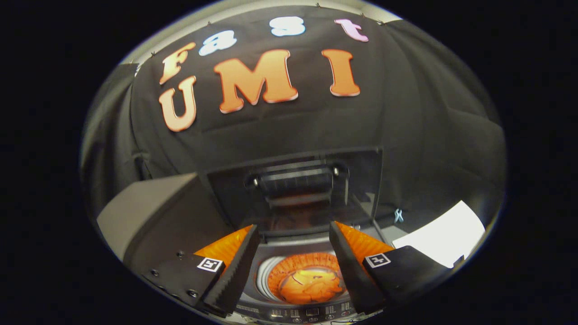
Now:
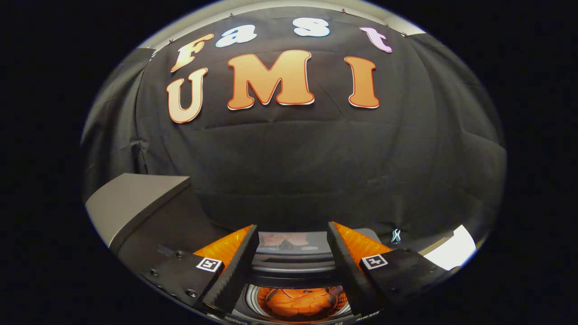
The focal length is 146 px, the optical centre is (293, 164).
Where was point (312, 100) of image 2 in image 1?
[296, 95]
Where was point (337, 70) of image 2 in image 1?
[315, 64]
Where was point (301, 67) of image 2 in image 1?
[282, 65]
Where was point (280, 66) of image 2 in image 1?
[263, 66]
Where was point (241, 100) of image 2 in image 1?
[231, 102]
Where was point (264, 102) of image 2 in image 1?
[253, 102]
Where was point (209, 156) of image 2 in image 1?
[209, 157]
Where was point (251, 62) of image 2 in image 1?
[235, 66]
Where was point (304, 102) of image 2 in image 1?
[289, 97]
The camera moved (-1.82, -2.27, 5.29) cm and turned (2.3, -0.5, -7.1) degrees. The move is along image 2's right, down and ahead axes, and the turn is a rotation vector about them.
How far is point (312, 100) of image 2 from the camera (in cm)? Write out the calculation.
Same point in image 1: (296, 95)
Lens distortion: too large to triangulate
Estimated depth ~ 54.9 cm
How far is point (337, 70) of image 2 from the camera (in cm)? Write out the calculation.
Same point in image 1: (315, 64)
Lens distortion: too large to triangulate
Estimated depth ~ 48.8 cm
